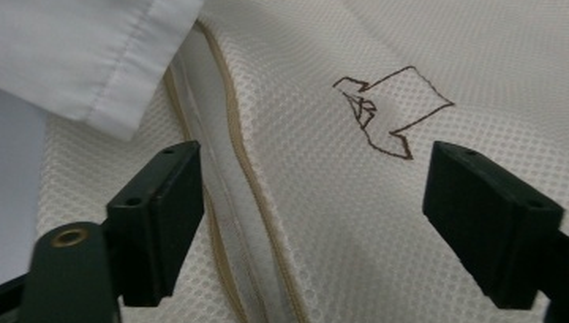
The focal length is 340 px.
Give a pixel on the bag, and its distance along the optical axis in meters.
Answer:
(440, 56), 0.212 meters

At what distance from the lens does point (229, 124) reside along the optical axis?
0.129 meters

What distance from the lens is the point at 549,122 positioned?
0.175 m

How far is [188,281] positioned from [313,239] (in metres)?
0.050

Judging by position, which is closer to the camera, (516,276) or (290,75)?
(516,276)

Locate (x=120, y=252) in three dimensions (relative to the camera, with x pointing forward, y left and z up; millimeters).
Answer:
(69, 33, -18)

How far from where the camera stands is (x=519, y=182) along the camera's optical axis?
0.253 feet

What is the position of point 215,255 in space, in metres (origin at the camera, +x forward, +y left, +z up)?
(0.137, 0.027, -0.037)

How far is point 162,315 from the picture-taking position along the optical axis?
120 mm

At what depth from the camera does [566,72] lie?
0.674 ft

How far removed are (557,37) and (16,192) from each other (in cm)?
32.8

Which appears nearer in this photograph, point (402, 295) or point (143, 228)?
point (143, 228)

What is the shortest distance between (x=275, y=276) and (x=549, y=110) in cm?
17.1

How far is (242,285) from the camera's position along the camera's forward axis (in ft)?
0.431

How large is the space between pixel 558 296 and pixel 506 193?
0.068 feet

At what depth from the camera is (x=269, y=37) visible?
0.213 meters

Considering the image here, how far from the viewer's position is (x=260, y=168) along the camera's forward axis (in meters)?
0.122
